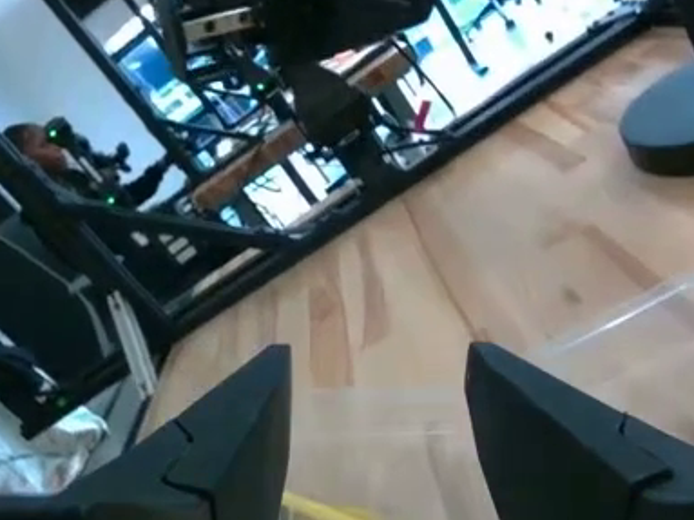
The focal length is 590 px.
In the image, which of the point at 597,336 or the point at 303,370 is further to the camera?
the point at 303,370

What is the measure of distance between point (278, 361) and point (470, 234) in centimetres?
47.7

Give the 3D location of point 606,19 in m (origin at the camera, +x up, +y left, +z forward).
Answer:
(0.300, -0.322, 0.744)

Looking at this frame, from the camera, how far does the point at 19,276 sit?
3247mm

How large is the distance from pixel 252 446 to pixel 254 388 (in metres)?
0.01

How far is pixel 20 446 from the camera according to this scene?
2.95 metres

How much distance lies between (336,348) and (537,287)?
190mm

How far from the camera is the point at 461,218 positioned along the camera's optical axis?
592 mm

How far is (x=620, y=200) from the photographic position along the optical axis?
45.5 centimetres

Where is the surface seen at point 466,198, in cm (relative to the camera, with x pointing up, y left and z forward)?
(6.4, -12.5, 62.1)

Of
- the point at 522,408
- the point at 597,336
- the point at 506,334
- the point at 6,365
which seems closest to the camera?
the point at 522,408

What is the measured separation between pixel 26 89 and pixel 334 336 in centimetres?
367.0

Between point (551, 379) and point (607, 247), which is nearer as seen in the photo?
point (551, 379)

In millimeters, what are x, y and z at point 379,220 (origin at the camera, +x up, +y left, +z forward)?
(48, -39, 721)

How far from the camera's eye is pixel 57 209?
2.401 ft

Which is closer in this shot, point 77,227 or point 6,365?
point 77,227

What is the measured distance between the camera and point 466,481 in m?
0.33

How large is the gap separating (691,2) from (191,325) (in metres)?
0.65

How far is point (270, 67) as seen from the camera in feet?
1.12

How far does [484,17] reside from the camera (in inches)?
167.62

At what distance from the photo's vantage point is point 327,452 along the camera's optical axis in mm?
418

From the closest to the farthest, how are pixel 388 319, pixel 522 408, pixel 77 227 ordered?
pixel 522 408
pixel 388 319
pixel 77 227

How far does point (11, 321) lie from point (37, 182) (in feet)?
9.94
